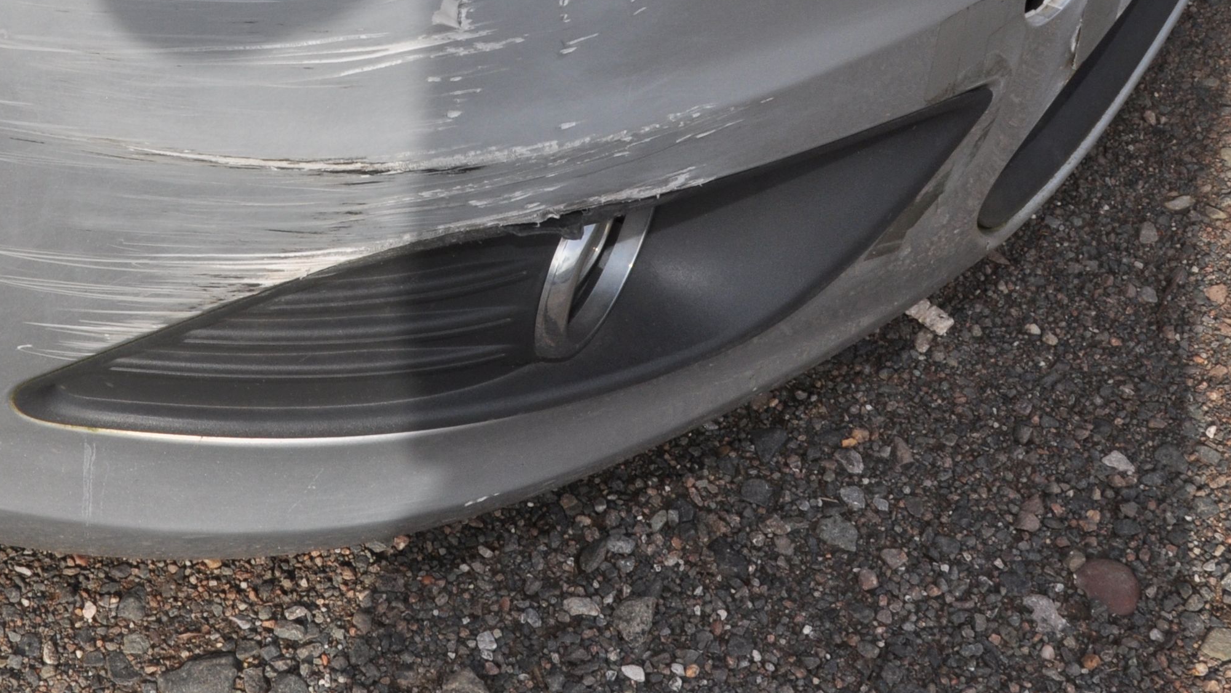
How long do you think the black plastic trim near column 487, row 311 is, in cm? Spell it out. Forty-one centimetres
If I'm looking through this camera, how far away is the black plastic trim near column 487, row 311, in cm? Spell it out. One hundred eight centimetres
